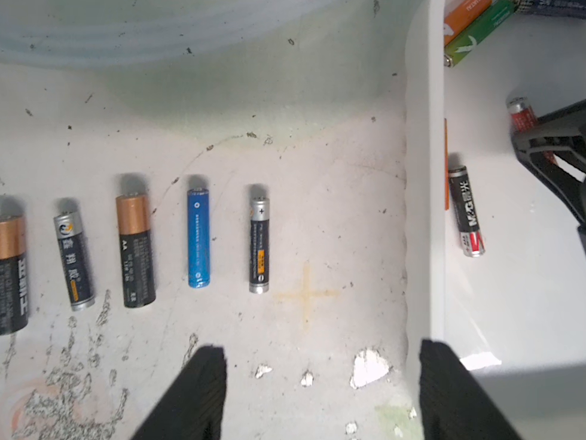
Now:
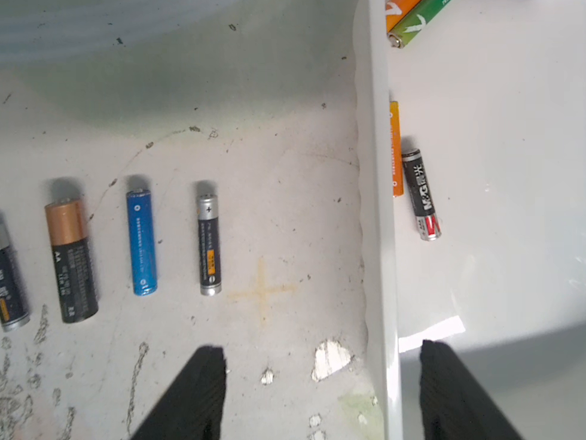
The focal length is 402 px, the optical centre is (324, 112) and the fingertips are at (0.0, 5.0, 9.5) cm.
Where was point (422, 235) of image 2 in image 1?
[466, 251]
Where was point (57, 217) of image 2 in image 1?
[126, 209]
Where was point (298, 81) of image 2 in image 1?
[350, 94]
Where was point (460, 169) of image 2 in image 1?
[505, 188]
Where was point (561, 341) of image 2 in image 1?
out of view
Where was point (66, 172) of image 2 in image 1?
[135, 168]
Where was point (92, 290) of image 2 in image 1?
[151, 279]
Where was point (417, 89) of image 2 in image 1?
[464, 107]
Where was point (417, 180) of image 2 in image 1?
[462, 196]
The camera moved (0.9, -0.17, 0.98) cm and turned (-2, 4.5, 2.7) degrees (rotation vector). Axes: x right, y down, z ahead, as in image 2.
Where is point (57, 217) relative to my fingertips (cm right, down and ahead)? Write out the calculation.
In image 1: (126, 209)
Lens distortion: small
Corrected for the turn = (126, 209) rotated by (2, -4.5, -2.7) degrees = (92, 208)
Disparity in x = 92 − 57 = 35 px
Pixels from centre = 92 − 324 = -232 px
Depth = (focal length × move right − pixels from centre × move ahead) / disparity = (402 × 0.9 − (-232) × 0.98) / 35 = (361.8 − (-227.36)) / 35 = 589.16 / 35 = 16.8 cm
Right of the camera ≈ -11.1 cm
Down from the camera ≈ 4.1 cm
Offset = (right, down, depth) − fingertips = (-11.1, 4.1, 16.8) − (0.0, 5.0, 9.5) = (-11.1, -0.9, 7.3) cm
Between the fingers? no
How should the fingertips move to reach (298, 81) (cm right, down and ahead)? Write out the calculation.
In image 1: (350, 94)
Lens distortion: small
Corrected for the turn = (350, 94) rotated by (2, -4.5, -2.7) degrees = (317, 79)
Disparity in x = 317 − 298 = 19 px
Pixels from centre = 317 − 324 = -7 px
Depth = (focal length × move right − pixels from centre × move ahead) / disparity = (402 × 0.9 − (-7) × 0.98) / 19 = (361.8 − (-6.86)) / 19 = 368.66 / 19 = 19.4 cm
Right of the camera = (x − centre x) × depth / focal length = (298 − 324) × 19.4 / 402 = -1.3 cm
Down from the camera = (y − centre y) × depth / focal length = (81 − 112) × 19.4 / 402 = -1.5 cm
Offset = (right, down, depth) − fingertips = (-1.3, -1.5, 19.4) − (0.0, 5.0, 9.5) = (-1.3, -6.5, 9.9) cm
Between the fingers? no
